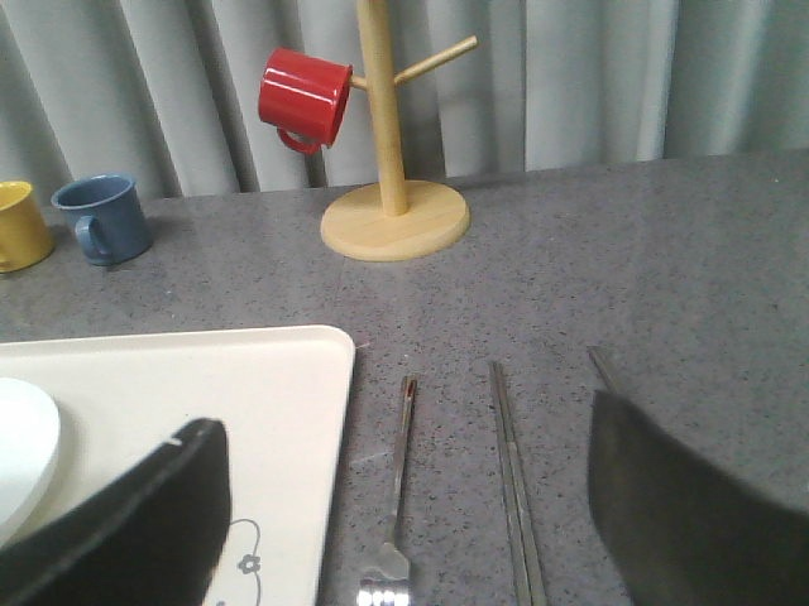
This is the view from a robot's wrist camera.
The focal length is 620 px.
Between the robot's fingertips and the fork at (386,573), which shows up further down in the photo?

The fork at (386,573)

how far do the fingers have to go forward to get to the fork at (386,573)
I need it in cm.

14.9 cm

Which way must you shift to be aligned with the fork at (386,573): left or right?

Left

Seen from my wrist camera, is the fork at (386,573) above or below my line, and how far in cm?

Down: 17.7 cm

